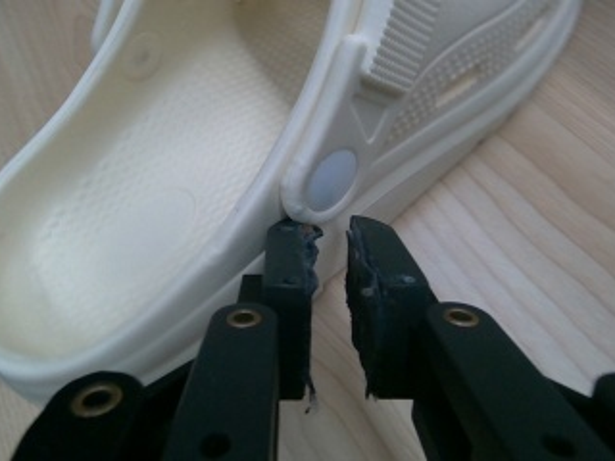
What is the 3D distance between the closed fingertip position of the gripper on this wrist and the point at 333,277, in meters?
0.026

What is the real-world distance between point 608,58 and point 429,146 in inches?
3.53

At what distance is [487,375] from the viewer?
0.188ft

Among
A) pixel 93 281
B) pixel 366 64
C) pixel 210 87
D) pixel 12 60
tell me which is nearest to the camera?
pixel 366 64

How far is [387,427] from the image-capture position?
12.5cm

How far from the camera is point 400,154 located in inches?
4.78

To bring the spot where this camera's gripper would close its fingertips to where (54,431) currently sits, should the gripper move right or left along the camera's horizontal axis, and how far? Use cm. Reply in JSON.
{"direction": "left", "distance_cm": 3.6}

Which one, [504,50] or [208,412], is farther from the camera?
[504,50]

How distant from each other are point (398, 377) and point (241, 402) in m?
0.035

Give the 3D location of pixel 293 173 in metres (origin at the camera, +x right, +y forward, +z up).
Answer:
(-0.003, 0.092, 0.013)

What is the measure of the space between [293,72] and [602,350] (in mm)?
152

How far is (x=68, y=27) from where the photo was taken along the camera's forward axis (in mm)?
219

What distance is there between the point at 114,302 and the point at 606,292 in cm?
15.9

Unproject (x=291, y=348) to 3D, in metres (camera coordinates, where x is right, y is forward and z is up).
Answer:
(-0.003, 0.073, -0.021)

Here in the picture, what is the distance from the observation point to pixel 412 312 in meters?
0.075

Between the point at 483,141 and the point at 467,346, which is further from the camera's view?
the point at 483,141

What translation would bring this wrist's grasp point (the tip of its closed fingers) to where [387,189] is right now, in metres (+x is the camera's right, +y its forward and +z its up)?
(0.019, 0.016, 0.019)

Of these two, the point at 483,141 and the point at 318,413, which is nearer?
the point at 318,413

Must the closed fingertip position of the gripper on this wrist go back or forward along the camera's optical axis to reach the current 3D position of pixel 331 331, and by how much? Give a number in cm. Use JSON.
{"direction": "forward", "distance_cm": 2.6}

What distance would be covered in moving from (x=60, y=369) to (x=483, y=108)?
14.5 centimetres

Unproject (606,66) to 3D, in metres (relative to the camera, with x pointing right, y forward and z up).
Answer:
(0.112, 0.160, 0.062)

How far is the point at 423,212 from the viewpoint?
0.147 metres

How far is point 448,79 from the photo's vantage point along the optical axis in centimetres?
11.3

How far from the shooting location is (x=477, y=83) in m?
0.127

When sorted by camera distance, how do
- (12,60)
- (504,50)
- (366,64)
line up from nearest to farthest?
(366,64) < (504,50) < (12,60)

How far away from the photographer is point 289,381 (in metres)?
0.073

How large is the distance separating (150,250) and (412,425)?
10.7 cm
